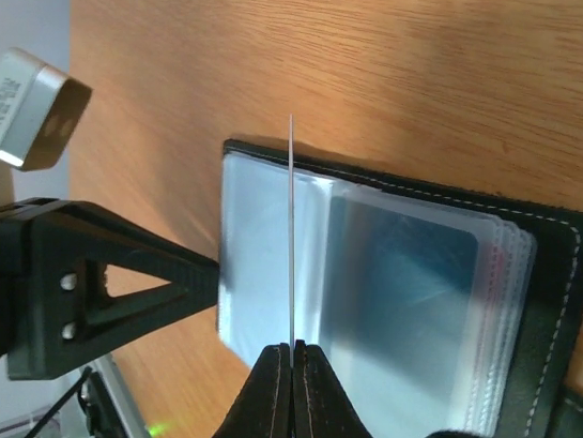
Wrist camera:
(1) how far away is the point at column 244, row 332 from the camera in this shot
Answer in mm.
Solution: about 194 mm
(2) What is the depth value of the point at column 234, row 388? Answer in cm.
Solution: about 22.9 cm
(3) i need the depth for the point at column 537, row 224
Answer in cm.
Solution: about 9.8 cm
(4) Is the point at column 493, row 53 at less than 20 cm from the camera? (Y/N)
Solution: Y
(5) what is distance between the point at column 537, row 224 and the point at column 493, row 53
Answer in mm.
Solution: about 45 mm
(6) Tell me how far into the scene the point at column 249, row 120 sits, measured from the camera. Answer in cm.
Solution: about 19.3 cm
